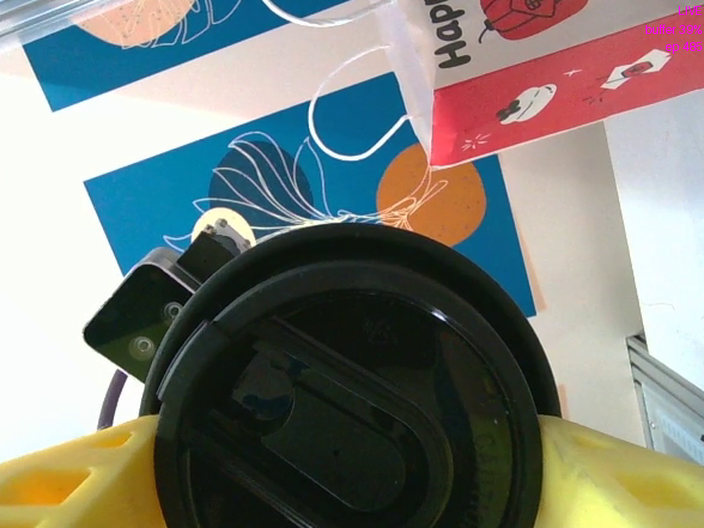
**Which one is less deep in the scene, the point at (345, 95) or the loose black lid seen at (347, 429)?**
The loose black lid seen at (347, 429)

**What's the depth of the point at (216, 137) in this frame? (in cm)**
Roughly 70.0 centimetres

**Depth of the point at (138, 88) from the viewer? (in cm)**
Roughly 69.1 centimetres

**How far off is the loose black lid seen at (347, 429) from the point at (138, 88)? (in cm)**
Roughly 74.3 centimetres

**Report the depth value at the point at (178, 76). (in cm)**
Roughly 68.5 centimetres

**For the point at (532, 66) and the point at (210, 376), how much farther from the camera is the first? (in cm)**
Roughly 19.3 centimetres

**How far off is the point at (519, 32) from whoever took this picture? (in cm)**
Roughly 27.2 centimetres

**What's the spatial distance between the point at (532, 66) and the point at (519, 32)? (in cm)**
Roughly 2.0 centimetres

